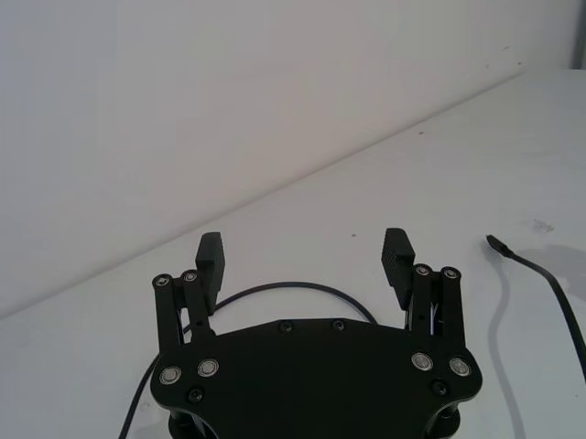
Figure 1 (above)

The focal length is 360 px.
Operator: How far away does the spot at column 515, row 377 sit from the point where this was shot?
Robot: ~9.9 in
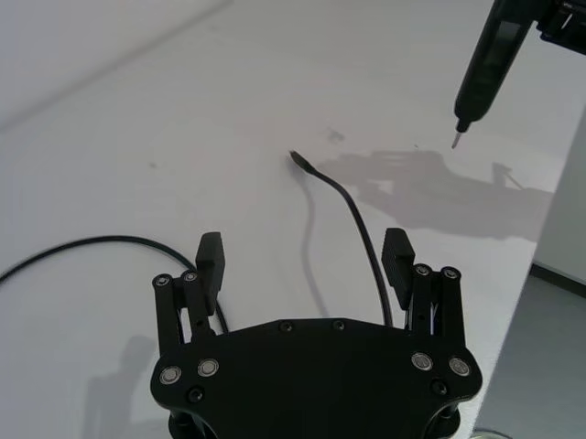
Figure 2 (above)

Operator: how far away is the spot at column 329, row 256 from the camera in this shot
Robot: ~12.6 in
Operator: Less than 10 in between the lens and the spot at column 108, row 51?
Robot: no
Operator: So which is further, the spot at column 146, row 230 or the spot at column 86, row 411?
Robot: the spot at column 146, row 230
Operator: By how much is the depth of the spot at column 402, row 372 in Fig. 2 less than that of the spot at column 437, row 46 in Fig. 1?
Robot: 21.2 in
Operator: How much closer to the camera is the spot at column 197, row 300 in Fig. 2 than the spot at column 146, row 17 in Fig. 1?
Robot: 9.5 in
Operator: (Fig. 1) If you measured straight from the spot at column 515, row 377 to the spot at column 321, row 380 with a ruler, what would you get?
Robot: ~8.8 in
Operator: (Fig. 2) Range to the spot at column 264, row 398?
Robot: ~3.9 in
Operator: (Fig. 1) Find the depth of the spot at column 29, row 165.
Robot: ~14.9 in
